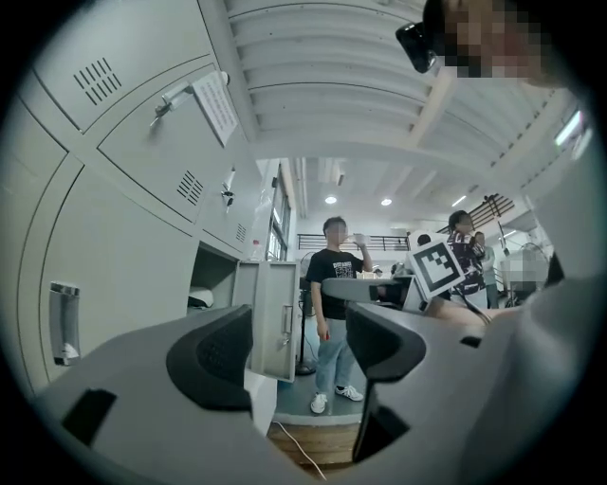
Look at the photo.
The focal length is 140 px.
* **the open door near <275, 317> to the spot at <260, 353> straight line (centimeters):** 14.3
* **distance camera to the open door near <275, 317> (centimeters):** 44.4
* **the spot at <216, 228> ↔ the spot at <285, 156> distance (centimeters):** 141.4
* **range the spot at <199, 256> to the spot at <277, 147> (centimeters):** 133.3
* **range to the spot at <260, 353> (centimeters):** 40.0
